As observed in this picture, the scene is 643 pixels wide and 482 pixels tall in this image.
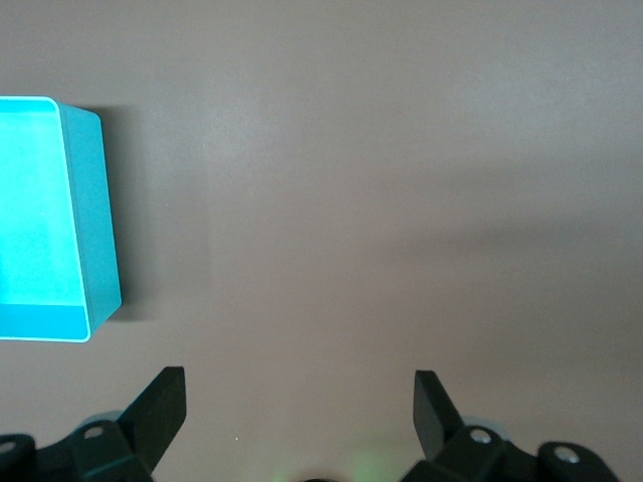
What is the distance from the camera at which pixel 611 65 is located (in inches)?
20.43

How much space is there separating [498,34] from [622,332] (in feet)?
1.609

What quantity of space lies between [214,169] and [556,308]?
56.5cm

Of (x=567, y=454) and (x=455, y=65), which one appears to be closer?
(x=567, y=454)

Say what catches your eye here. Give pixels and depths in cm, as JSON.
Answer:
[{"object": "bin", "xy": [90, 222], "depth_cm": 54.3}]

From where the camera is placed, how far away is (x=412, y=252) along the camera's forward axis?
0.590 meters

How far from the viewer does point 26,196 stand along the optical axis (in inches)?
23.38

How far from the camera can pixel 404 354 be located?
0.631m

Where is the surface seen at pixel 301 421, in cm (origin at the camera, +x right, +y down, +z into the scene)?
(-3.9, 30.3, 66.7)

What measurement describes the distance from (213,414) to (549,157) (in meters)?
0.672

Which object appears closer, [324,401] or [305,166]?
[305,166]

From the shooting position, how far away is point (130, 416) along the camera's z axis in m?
0.116

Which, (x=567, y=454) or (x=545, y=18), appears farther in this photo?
(x=545, y=18)

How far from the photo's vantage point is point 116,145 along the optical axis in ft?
1.869

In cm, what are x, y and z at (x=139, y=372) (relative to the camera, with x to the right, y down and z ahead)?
(-31.5, 21.6, 65.7)

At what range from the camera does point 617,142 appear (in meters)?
0.541

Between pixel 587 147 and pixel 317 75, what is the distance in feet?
1.286

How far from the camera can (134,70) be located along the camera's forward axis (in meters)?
0.544
